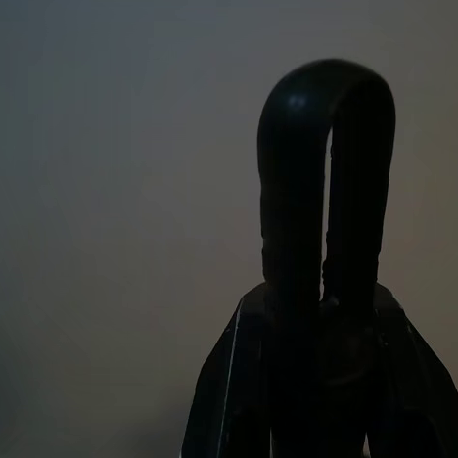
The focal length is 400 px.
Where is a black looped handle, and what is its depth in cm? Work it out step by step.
Position in the image: (360, 125)
Opposite edges: (304, 316), (335, 59)
Size in pixels = sqrt((335 - 304)^2 + (316 - 59)^2) = 259 px
Real size ≈ 4.3 cm
Depth = focal length * real size / size in pixels = 400 * 4.3 / 259 = 6.6 cm
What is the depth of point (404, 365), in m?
0.068
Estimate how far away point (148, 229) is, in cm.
37.9
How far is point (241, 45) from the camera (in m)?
0.305
